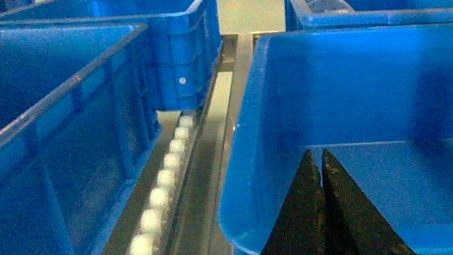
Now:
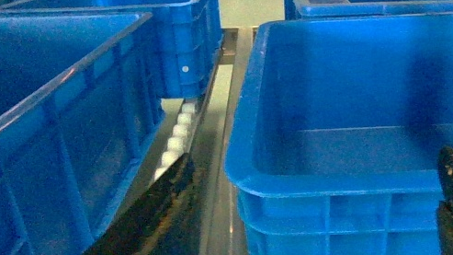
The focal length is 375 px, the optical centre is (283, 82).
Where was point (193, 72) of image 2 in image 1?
[190, 83]
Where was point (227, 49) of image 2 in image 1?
[226, 56]
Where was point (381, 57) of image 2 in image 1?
[387, 70]
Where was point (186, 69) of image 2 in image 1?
[183, 81]
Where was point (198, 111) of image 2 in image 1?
[197, 124]
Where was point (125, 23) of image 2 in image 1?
[118, 35]
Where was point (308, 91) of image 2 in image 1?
[310, 106]
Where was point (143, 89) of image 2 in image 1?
[138, 105]
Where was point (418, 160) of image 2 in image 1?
[427, 179]
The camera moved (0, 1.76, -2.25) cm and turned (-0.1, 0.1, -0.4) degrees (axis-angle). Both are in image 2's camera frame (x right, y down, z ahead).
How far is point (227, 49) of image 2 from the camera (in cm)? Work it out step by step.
Same point in image 1: (226, 56)
Lens distortion: small
Without the rotation = (226, 56) rotated by (0.1, -0.1, 0.4) degrees = (226, 55)
Disparity in y = 55 - 49 = 6 px, too small to triangulate
Depth by eye: about 101.0 cm
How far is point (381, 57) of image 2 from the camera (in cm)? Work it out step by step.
Same point in image 1: (387, 70)
Lens distortion: small
Without the rotation = (387, 70) rotated by (0.1, -0.1, 0.4) degrees = (386, 70)
Disparity in y = 70 - 57 = 13 px
Pixels from centre = 70 - 82 = -12 px
Depth = (focal length * move down - pixels from centre * move ahead) / disparity = (375 * 1.76 - (-12) * (-2.25)) / 13 = (660 - 27) / 13 = 633 / 13 = 48.7 cm
